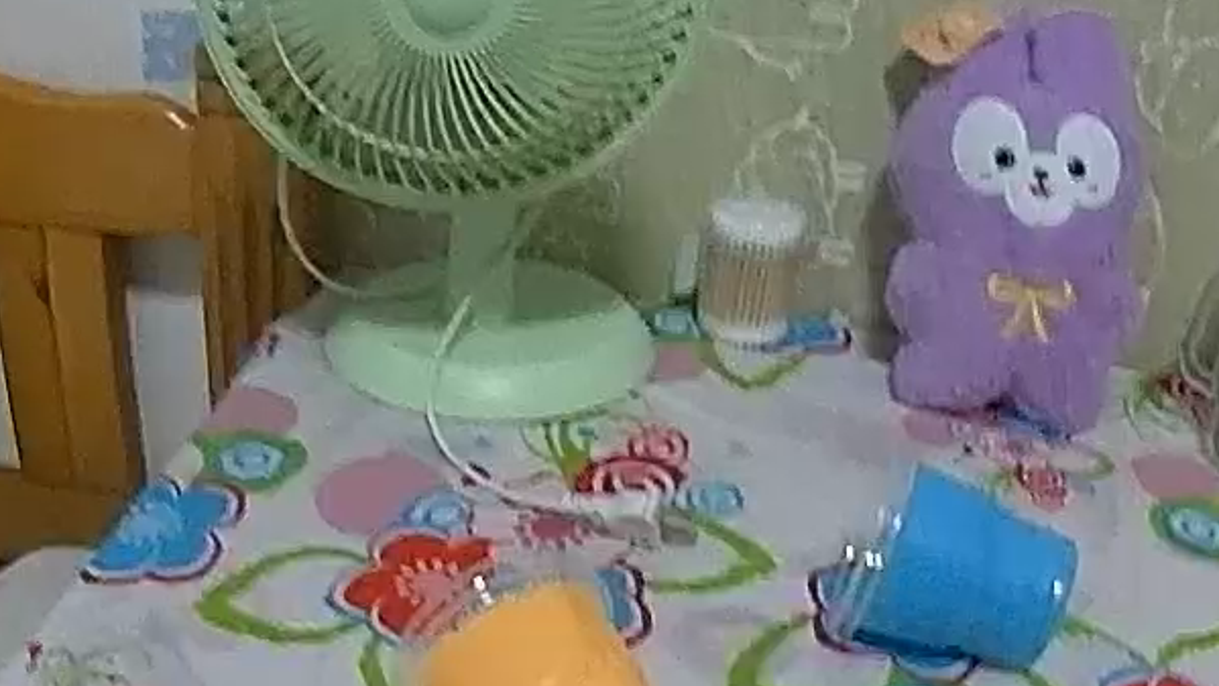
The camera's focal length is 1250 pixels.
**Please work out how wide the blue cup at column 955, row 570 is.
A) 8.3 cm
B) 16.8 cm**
A

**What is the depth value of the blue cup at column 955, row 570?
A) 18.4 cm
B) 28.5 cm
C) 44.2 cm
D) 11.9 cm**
C

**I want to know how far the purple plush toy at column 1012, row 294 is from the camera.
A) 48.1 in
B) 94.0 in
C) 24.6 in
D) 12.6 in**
C

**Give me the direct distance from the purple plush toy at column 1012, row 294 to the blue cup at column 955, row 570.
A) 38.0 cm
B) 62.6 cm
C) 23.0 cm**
C

